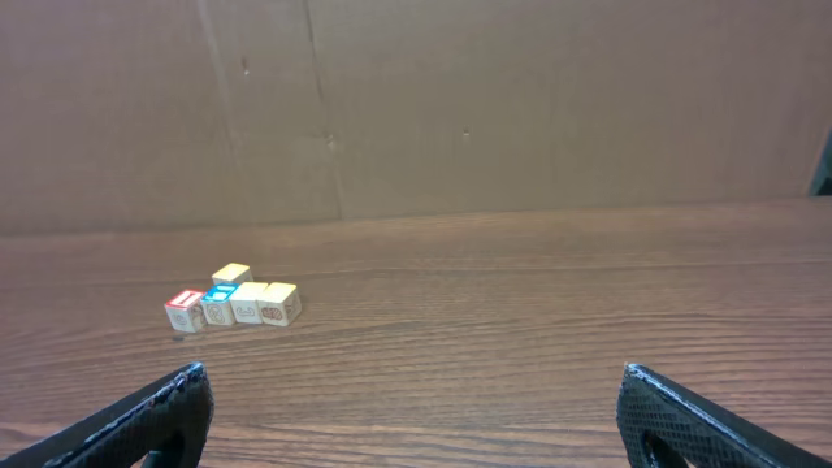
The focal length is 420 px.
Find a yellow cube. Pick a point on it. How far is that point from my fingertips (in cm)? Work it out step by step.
Where the fingertips would meet: at (411, 387), depth: about 9.5 cm
Yellow cube: at (232, 274), depth: about 46.2 cm
Ahead = object depth - fingertip depth = 46.2 - 9.5 = 36.7 cm
Right of the fingertips: about -19.8 cm
Down from the fingertips: about 1.2 cm
Total distance = sqrt(ahead^2 + right^2 + down^2) = sqrt(36.7^2 + (-19.8)^2 + 1.2^2) = 41.7 cm
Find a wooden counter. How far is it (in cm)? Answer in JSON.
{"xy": [546, 330], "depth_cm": 37.9}
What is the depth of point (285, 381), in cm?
35.2
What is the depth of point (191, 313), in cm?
41.7
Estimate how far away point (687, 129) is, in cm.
54.9
